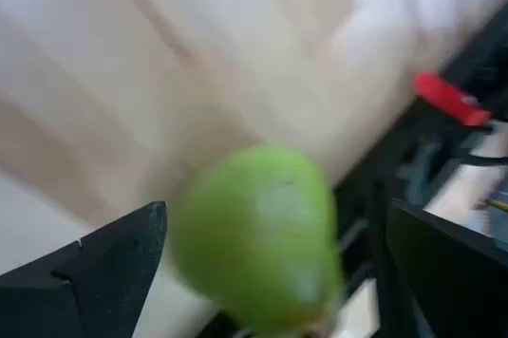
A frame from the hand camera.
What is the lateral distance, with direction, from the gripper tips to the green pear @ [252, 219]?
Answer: 1.2 cm left
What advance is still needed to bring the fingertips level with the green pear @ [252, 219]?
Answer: 1.8 cm
